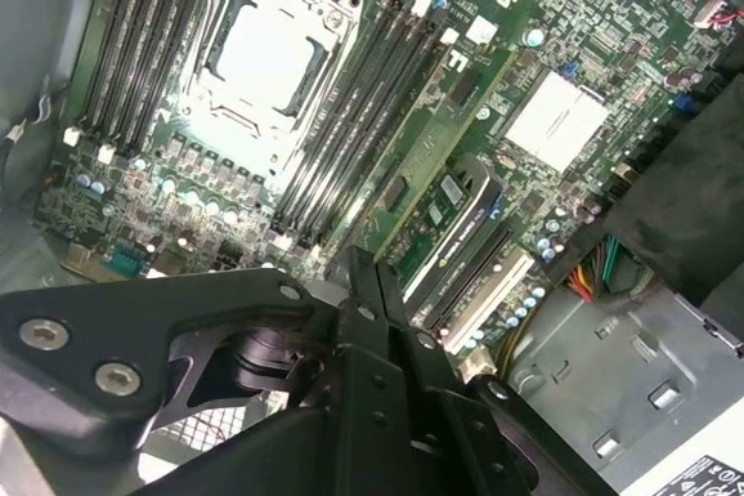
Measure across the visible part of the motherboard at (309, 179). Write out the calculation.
Actual span ≈ 35.1 cm
Opposite edges: (45, 179), (626, 179)
Span in the image = 626 - 45 = 581 px
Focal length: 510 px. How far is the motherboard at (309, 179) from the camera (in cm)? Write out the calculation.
Depth = focal length × actual span / span in the image = 510 × 35.1 / 581 = 30.8 cm
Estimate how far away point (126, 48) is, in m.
0.274
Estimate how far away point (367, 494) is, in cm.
6.9
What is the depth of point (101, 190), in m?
0.308
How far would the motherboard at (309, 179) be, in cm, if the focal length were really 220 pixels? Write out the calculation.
Depth = focal length × actual span / span in the image = 220 × 35.1 / 581 = 13.3 cm
